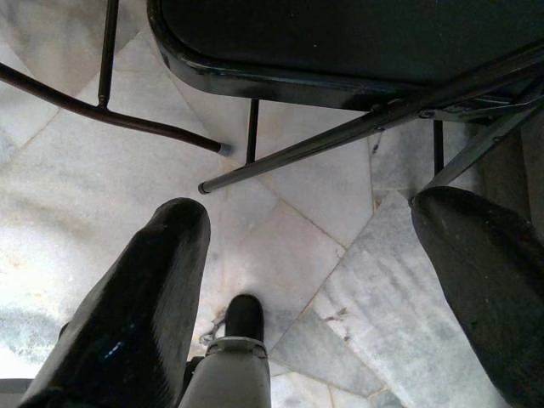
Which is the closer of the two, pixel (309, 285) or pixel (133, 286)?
pixel (133, 286)

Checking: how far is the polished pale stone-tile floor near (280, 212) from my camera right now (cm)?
67.8

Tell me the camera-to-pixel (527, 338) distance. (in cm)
6.2

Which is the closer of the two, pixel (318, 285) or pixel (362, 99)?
pixel (362, 99)

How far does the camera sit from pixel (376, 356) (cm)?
64.7

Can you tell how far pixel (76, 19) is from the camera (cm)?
72.4

